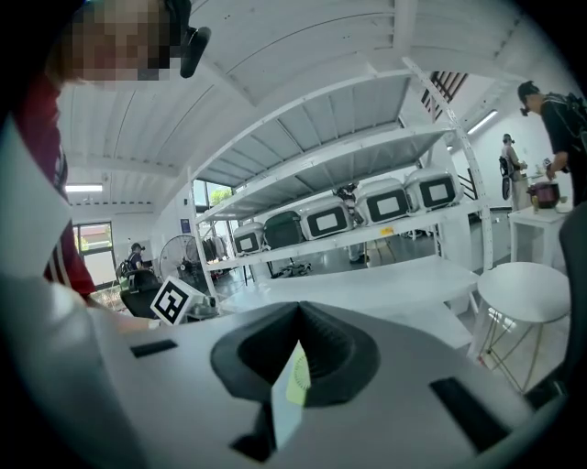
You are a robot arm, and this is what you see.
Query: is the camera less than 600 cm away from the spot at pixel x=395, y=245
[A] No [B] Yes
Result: B
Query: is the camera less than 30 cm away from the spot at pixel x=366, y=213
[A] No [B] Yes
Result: A
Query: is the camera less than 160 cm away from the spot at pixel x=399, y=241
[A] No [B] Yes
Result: A
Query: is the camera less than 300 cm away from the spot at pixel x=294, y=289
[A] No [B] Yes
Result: B
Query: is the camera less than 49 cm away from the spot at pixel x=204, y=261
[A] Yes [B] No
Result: B
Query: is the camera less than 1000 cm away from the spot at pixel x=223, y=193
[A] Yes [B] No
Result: A
